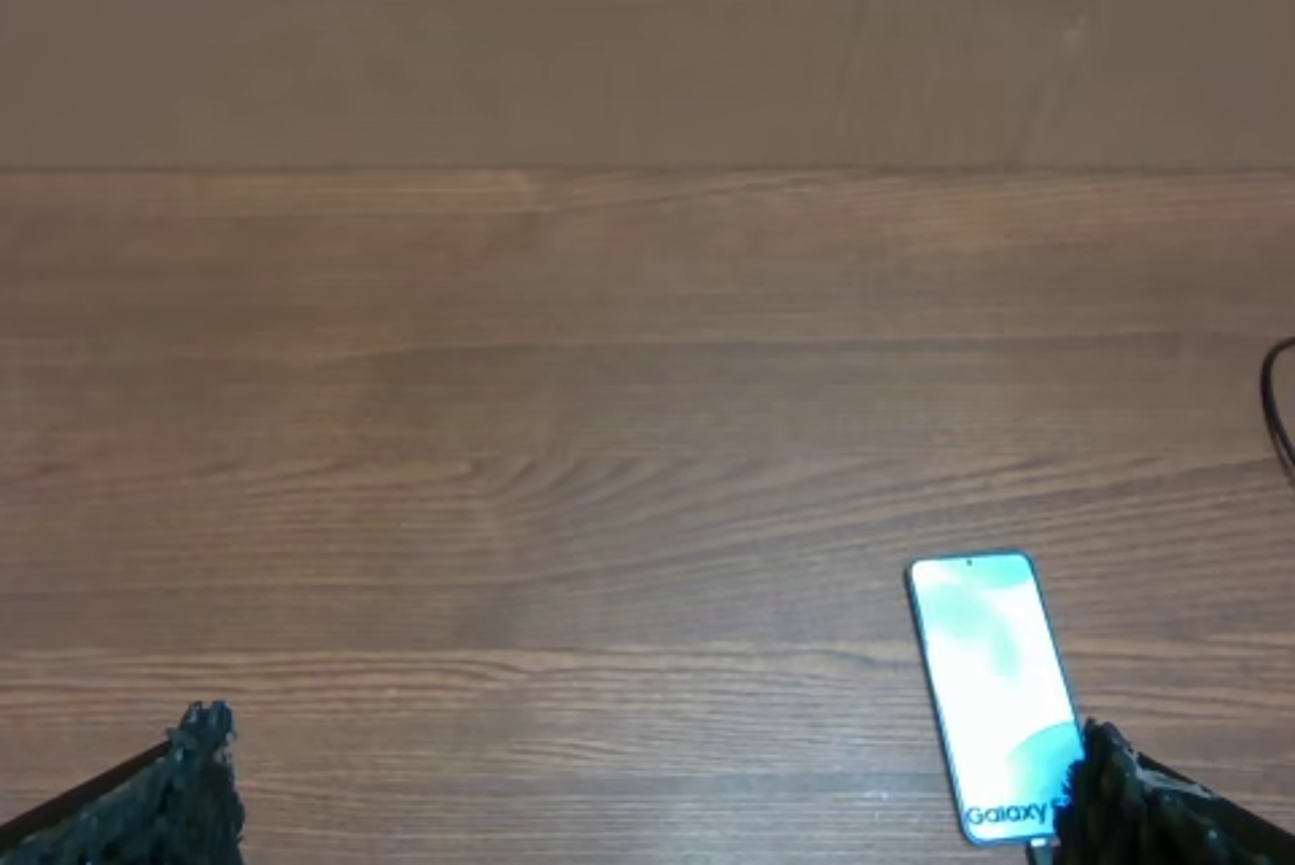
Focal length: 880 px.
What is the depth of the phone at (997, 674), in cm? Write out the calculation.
Real size ≈ 15.6 cm
Edges: (970, 555), (1034, 836)
Size in pixels = √((1034 - 970)² + (836 - 555)²) = 288 px
Distance = focal length × real size / size in pixels = 880 × 15.6 / 288 = 47.7 cm
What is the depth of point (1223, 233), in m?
0.656
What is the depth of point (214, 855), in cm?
9.2
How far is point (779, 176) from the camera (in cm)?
67.5
